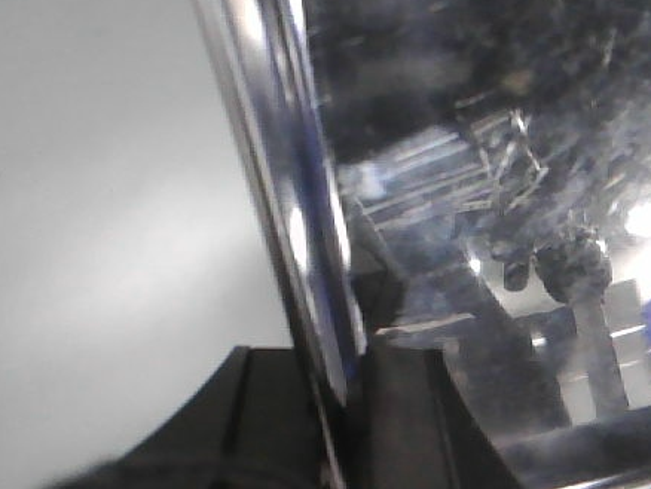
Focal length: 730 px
> Distance from camera to the spot at (519, 211): does it exceed 30 centimetres?
No.
> Distance from camera to the spot at (262, 91): does it exceed 6.2 centimetres?
Yes.
> Distance from camera to the spot at (559, 234): does it exceed 35 centimetres?
No.
> Distance from camera to the spot at (430, 101): does it exceed 30 centimetres?
No.
